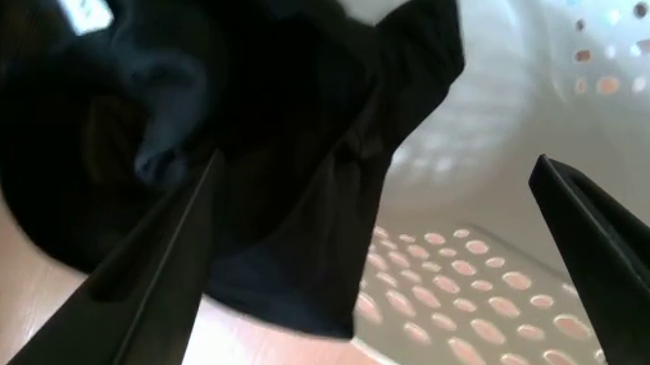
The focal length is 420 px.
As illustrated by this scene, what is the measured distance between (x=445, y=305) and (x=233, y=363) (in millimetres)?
363

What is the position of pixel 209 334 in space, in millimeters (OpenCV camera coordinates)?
(-144, 191, 530)

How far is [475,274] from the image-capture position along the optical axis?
0.340 meters

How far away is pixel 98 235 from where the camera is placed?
0.179 m

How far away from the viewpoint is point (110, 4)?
134 millimetres

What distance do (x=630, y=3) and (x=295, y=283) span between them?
0.423 meters

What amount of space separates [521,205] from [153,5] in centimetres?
37.5

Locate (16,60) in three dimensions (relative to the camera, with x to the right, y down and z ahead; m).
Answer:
(-0.118, -0.047, 0.168)

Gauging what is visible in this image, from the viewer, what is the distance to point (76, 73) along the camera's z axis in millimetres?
171

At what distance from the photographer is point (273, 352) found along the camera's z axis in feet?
1.787

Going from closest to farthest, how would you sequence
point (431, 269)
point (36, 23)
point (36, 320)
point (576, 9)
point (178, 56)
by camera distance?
point (178, 56)
point (36, 23)
point (431, 269)
point (576, 9)
point (36, 320)

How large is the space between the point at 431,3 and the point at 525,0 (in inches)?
4.61

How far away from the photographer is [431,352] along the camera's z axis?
20.6cm

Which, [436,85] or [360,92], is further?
[436,85]

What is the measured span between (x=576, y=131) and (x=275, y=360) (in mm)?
452

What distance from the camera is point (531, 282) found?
31.8 centimetres

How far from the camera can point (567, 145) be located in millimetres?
419

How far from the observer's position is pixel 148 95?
5.60 inches

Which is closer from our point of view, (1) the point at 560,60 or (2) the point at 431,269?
(2) the point at 431,269

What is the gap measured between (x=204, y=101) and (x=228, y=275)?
6.6 centimetres

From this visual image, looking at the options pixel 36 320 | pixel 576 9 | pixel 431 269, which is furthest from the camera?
pixel 36 320

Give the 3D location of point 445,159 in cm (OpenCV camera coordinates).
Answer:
(13.9, -2.6, 47.5)

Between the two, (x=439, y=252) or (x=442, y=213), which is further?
(x=442, y=213)
